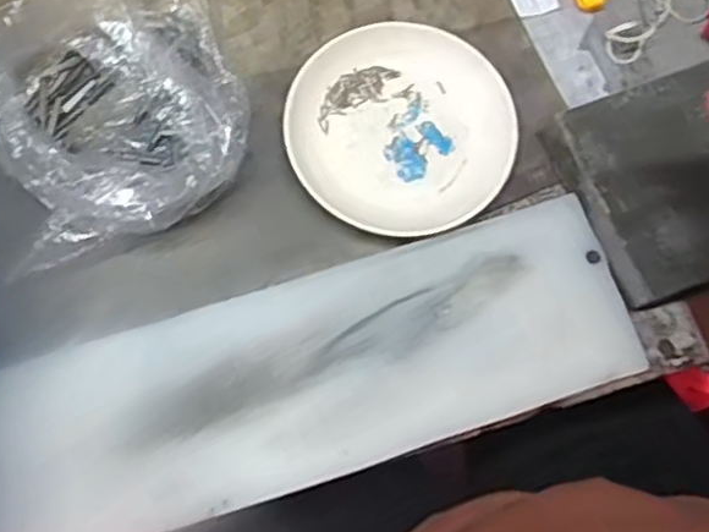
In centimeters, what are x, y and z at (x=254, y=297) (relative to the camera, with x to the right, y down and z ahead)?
(-5.2, 1.5, 43.1)

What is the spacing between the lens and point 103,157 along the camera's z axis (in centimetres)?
43.6

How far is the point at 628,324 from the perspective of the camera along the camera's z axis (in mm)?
433

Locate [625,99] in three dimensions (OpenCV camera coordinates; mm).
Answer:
(140, -89, 440)

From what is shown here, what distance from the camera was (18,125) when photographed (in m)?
0.379

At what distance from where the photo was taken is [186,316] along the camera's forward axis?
0.420 m

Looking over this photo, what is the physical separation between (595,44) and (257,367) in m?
0.265

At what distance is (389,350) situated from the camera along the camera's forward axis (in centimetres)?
43.2

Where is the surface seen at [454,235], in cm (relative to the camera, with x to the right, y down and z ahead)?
(5.0, -1.7, 43.4)

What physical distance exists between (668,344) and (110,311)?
279 millimetres

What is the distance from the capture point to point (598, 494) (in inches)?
17.67

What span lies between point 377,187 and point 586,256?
110 millimetres

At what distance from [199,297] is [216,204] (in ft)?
0.164

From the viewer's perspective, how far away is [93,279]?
40.5 centimetres

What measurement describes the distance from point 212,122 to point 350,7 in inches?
4.93

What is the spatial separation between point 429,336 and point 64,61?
24.8 centimetres

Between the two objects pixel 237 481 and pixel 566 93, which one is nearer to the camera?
pixel 237 481

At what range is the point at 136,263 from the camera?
415mm

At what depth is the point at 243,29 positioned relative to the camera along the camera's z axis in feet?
1.515
